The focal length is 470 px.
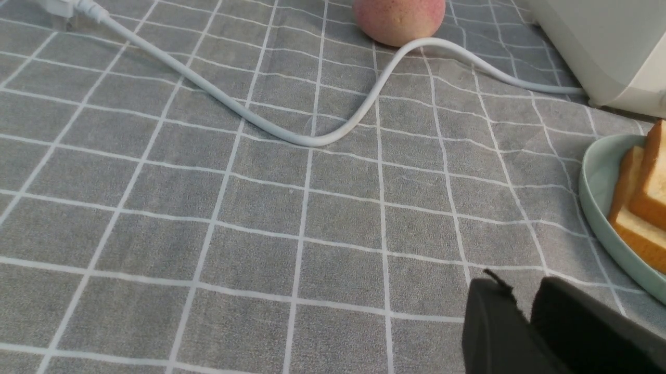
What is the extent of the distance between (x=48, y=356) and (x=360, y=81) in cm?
27.6

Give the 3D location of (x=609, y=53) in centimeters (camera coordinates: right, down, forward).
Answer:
(23.4, -12.0, 40.5)

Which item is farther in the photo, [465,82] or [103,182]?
[465,82]

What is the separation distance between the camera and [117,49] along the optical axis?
0.329m

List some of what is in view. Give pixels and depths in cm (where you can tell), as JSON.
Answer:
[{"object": "plate", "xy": [592, 187], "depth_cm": 33.6}, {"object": "toast", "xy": [655, 176]}]

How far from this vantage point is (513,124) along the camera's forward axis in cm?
37.8

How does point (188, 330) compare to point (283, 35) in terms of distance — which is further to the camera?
point (283, 35)

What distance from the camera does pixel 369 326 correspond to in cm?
22.2

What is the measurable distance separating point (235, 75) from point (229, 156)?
89mm

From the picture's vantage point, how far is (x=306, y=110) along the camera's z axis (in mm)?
330

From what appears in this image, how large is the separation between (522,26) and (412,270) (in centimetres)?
39.0

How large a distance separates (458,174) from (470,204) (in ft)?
0.088

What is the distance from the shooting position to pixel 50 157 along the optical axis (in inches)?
9.86

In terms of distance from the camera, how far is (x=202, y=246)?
0.232m

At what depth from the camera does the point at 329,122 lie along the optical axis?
1.069ft

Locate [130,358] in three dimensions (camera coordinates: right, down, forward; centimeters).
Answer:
(-8.2, 6.6, 18.9)

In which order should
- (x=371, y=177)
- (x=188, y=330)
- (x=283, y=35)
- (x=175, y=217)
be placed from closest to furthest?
(x=188, y=330)
(x=175, y=217)
(x=371, y=177)
(x=283, y=35)

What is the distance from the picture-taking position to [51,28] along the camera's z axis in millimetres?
330
